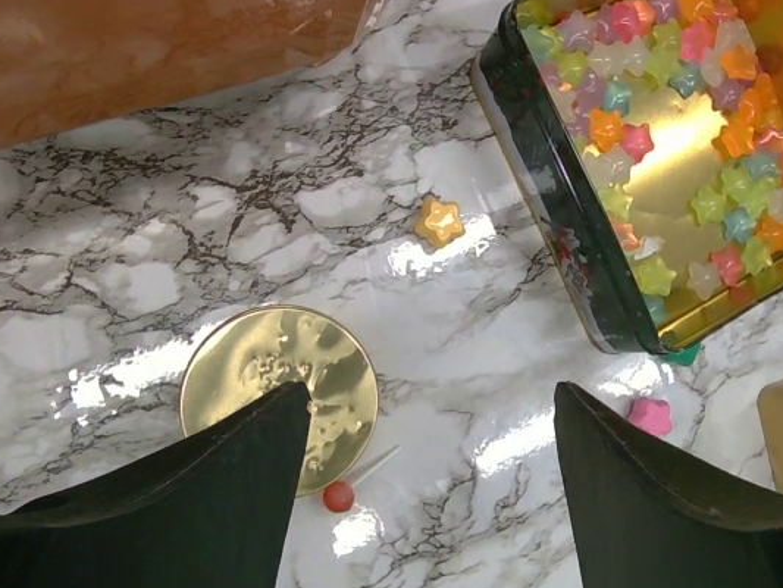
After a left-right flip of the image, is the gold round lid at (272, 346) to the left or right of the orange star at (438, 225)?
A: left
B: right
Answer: B: right
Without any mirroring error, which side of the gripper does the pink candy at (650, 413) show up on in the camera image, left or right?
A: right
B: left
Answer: A: right
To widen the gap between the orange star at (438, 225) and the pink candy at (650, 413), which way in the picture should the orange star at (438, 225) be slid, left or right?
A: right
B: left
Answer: B: left
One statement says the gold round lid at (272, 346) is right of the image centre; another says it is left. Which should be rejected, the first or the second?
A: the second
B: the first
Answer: B: the first
